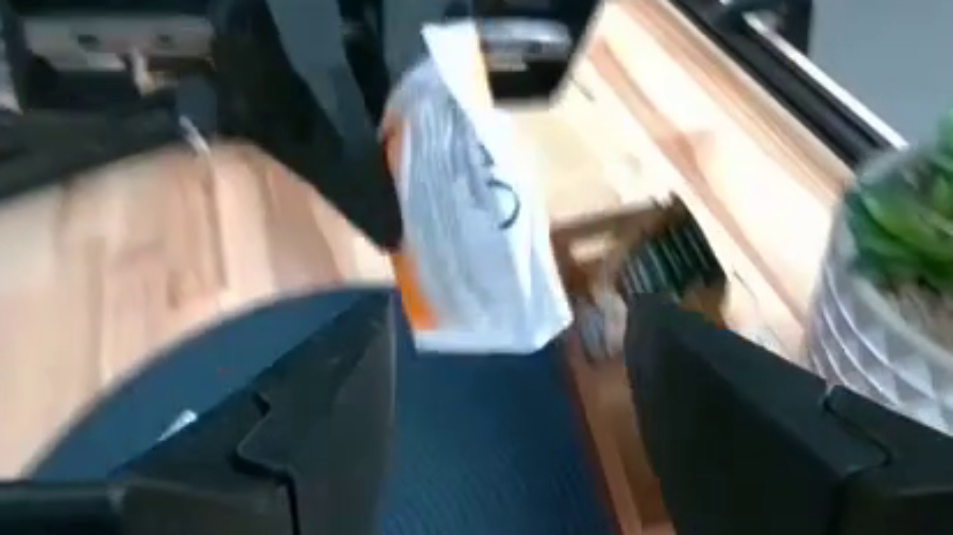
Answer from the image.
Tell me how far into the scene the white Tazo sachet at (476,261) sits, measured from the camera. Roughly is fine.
Looks like 15cm.
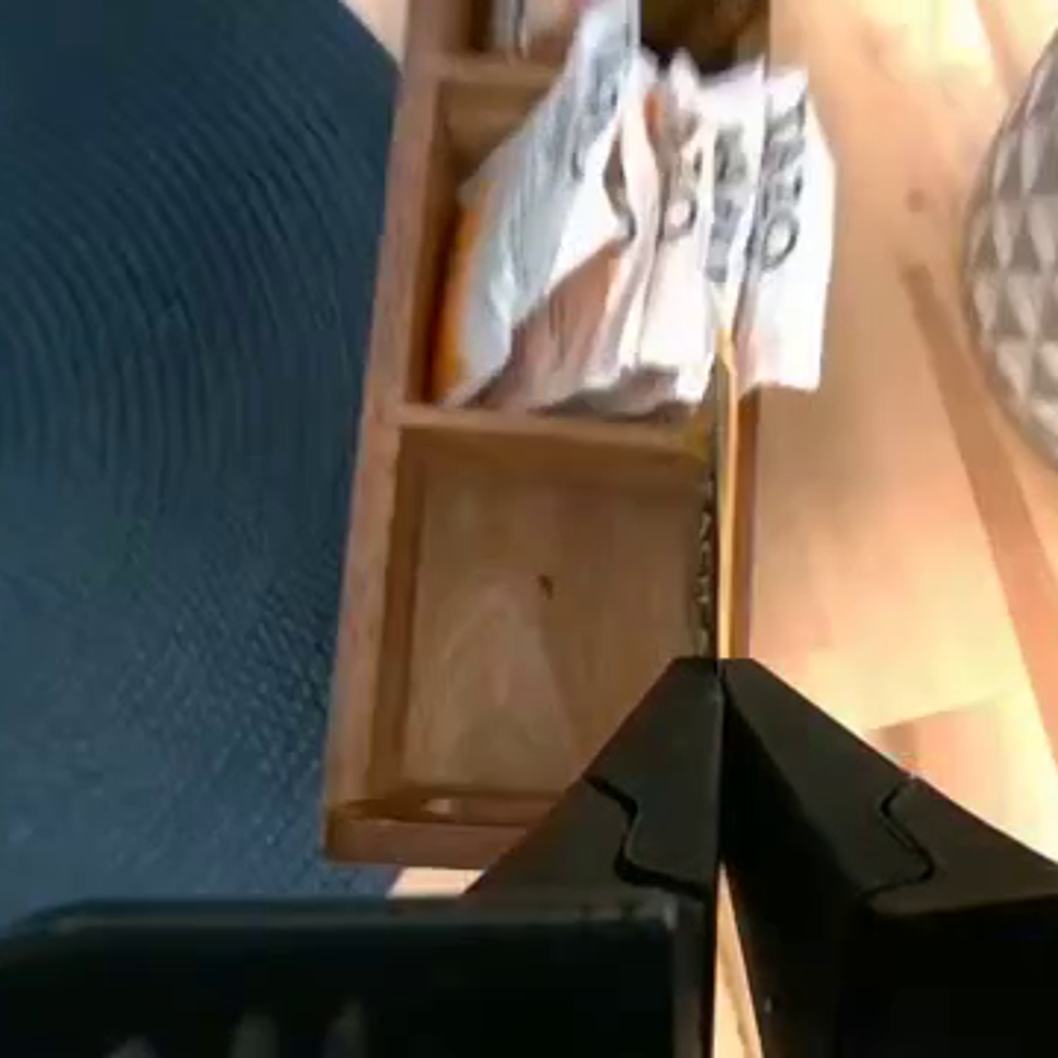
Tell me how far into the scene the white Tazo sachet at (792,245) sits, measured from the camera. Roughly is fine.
Looks like 17cm.
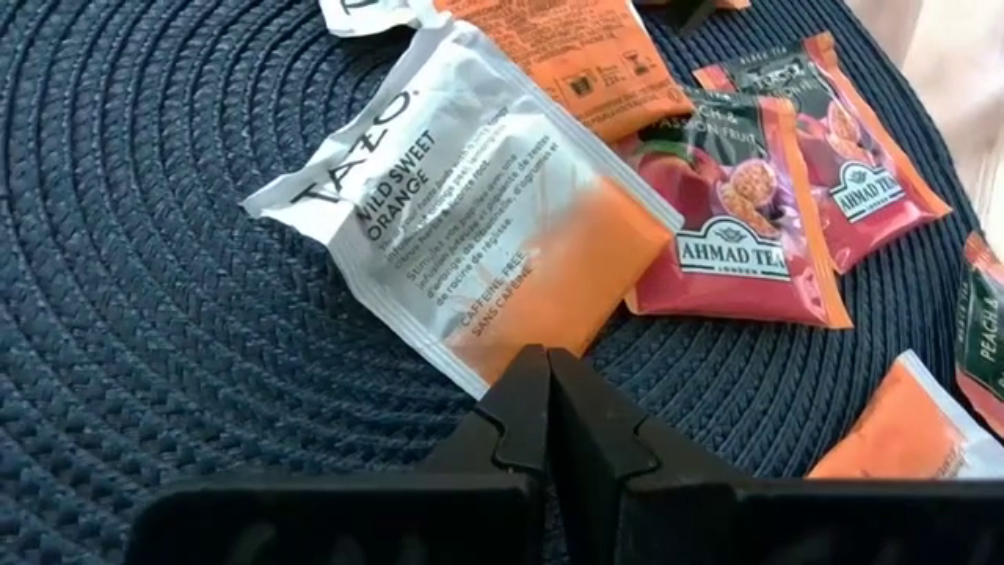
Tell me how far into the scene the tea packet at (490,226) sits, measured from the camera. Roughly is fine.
Looks like 11cm.
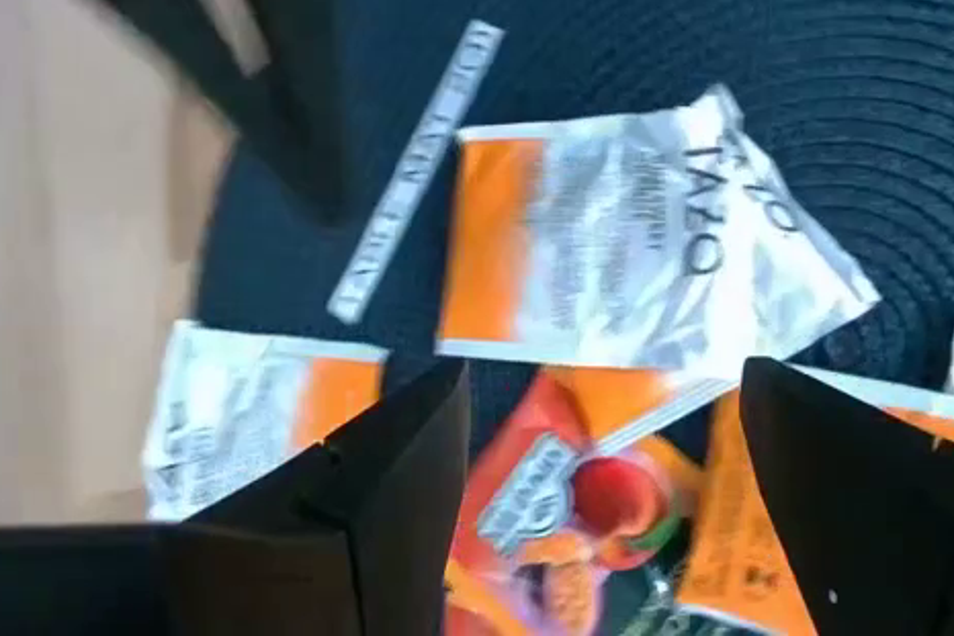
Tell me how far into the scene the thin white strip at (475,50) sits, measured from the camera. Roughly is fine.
Looks like 20cm.
